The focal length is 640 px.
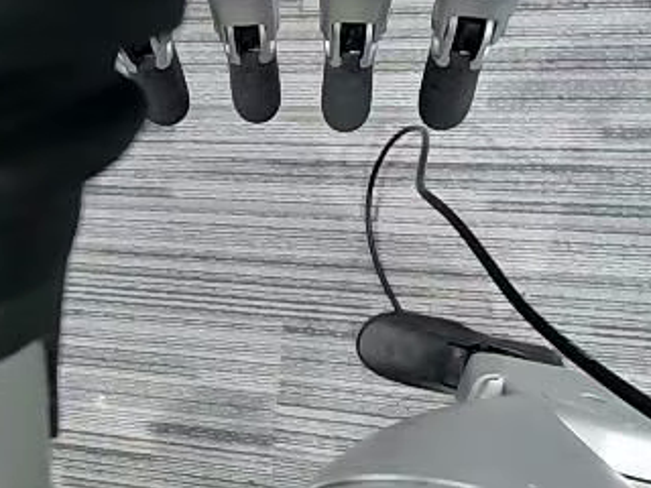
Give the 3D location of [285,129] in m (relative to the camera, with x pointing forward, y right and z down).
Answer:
(0.657, -0.040, -0.117)

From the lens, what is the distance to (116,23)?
66mm

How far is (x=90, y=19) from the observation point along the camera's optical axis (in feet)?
0.204

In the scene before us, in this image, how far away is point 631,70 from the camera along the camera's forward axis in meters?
0.598

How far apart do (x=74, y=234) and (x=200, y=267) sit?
606 millimetres

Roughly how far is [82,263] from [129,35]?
68.1cm

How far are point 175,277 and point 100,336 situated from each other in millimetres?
112

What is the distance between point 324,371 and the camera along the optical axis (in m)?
0.641

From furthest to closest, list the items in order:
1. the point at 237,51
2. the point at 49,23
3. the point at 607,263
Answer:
the point at 607,263 > the point at 237,51 > the point at 49,23

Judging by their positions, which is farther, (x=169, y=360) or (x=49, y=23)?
(x=169, y=360)

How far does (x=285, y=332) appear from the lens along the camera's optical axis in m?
0.650

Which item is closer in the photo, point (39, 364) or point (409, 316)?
point (39, 364)

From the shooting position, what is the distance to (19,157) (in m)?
0.061

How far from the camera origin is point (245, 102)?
7.82 inches

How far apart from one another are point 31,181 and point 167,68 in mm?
86

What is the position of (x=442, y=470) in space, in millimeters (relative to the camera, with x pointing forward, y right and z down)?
(163, 30, 58)

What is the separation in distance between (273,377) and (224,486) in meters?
0.128

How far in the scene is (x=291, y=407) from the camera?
0.646 m

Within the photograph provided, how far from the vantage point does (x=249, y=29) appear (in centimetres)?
17.4

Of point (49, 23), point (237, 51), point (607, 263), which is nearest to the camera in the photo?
point (49, 23)

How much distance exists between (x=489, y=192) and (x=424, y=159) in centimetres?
6.9

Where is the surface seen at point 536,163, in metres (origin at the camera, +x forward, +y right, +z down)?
(0.610, 0.196, -0.074)

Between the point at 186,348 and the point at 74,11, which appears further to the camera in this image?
the point at 186,348
